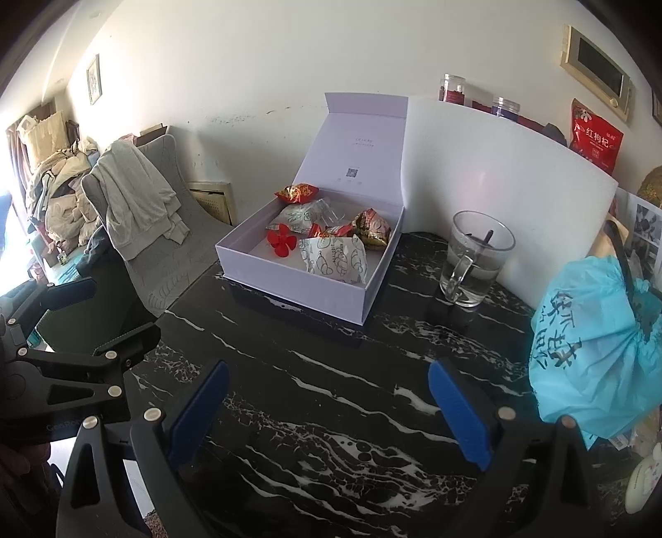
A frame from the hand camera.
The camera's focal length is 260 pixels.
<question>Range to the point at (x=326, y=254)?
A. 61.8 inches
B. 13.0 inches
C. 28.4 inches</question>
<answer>B.</answer>
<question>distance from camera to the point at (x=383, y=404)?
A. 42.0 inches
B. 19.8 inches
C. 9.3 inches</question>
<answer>C.</answer>
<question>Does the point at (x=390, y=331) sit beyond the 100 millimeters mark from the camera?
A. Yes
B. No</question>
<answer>A.</answer>
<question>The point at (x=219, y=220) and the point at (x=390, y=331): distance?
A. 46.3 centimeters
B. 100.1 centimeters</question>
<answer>B.</answer>
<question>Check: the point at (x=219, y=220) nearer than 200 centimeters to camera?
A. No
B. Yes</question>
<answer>B.</answer>
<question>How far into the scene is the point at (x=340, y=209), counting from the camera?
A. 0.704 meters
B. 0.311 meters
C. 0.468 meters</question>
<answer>C.</answer>
